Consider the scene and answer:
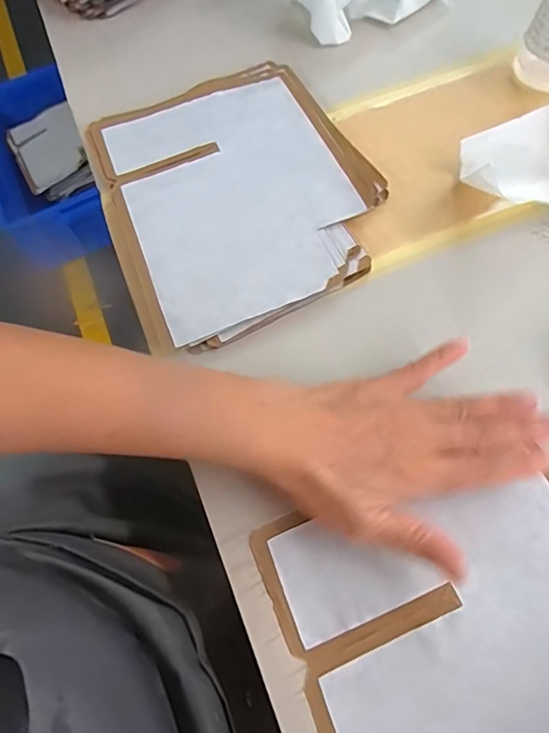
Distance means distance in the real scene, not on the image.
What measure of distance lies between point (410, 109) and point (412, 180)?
3.54 inches

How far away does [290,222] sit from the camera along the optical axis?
38.7 centimetres

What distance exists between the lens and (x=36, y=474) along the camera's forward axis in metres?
0.426

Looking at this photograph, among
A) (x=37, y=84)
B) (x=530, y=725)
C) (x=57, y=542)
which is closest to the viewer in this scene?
(x=530, y=725)

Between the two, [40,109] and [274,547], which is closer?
[274,547]

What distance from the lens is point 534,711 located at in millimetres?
277

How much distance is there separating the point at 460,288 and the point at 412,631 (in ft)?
0.774

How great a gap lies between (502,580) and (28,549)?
1.030 ft

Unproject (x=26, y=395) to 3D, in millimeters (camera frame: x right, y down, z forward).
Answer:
(-124, 14, 251)

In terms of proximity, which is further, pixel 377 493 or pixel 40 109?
pixel 40 109

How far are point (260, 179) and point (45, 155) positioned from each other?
1.170 meters

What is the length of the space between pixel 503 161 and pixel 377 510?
0.996 feet

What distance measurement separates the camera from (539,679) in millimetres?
282

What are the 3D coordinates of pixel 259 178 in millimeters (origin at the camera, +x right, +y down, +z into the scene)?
(-13, -159, 402)

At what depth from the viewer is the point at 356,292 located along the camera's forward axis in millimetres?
377

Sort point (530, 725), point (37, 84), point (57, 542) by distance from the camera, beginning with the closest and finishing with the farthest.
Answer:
point (530, 725) → point (57, 542) → point (37, 84)

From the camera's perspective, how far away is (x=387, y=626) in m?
0.295

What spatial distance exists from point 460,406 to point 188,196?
0.271 m

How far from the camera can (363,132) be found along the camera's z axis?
17.20 inches

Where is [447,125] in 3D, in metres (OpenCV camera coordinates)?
(0.162, -0.225, 0.438)

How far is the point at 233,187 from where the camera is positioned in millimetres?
403

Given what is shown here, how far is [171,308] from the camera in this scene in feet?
1.195

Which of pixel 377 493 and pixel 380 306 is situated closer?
pixel 377 493
